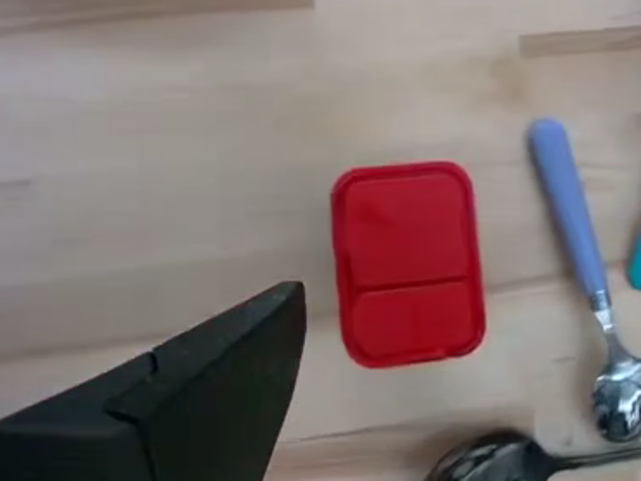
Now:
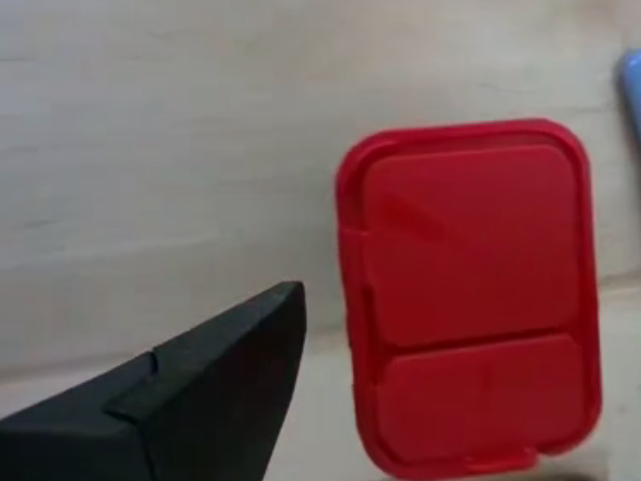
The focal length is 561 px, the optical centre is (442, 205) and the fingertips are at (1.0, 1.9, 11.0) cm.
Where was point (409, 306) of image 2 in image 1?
[370, 263]
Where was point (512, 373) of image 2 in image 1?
[430, 303]
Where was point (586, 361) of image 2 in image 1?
[473, 298]
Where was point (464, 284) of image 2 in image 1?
[401, 252]
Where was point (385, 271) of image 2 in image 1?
[357, 245]
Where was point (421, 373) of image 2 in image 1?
[377, 302]
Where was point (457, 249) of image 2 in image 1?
[397, 232]
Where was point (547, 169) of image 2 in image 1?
[446, 189]
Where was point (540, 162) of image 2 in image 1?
[442, 185]
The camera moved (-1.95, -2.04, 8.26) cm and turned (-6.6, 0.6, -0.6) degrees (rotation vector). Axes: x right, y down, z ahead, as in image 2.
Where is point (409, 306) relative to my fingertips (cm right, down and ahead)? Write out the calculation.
In image 1: (370, 263)
Lens distortion: small
Corrected for the turn = (370, 263) rotated by (6.6, -0.6, 0.6) degrees = (364, 197)
Shift in y = 197 - 306 = -109 px
Pixels from centre = 197 - 205 = -8 px
Depth = (focal length * move down - pixels from centre * move ahead) / shift = (561 * (-2.04) - (-8) * 8.26) / (-109) = (-1144.44 - (-66.08)) / (-109) = -1078.36 / (-109) = 9.9 cm
Right of the camera = (x - centre x) * depth / focal length = (409 - 442) * 9.9 / 561 = -0.6 cm
Down from the camera = (y - centre y) * depth / focal length = (306 - 205) * 9.9 / 561 = 1.8 cm
From the fingertips = (right, down, depth) - fingertips = (-0.6, 1.8, 9.9) - (1.0, 1.9, 11.0) = (-1.6, -0.1, -1.1) cm
If I closed now, would that point be between the fingertips? yes
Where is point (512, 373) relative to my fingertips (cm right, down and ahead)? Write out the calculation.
In image 1: (430, 303)
Lens distortion: small
Corrected for the turn = (430, 303) rotated by (6.6, -0.6, 0.6) degrees = (424, 237)
Shift in y = 237 - 373 = -136 px
Pixels from centre = 237 - 205 = 32 px
Depth = (focal length * move down - pixels from centre * move ahead) / shift = (561 * (-2.04) - 32 * 8.26) / (-136) = (-1144.44 - 264.32) / (-136) = -1408.76 / (-136) = 10.4 cm
Right of the camera = (x - centre x) * depth / focal length = (512 - 442) * 10.4 / 561 = 1.3 cm
Down from the camera = (y - centre y) * depth / focal length = (373 - 205) * 10.4 / 561 = 3.1 cm
From the fingertips = (right, down, depth) - fingertips = (1.3, 3.1, 10.4) - (1.0, 1.9, 11.0) = (0.3, 1.2, -0.6) cm
If I closed now, would that point be between the fingertips? yes
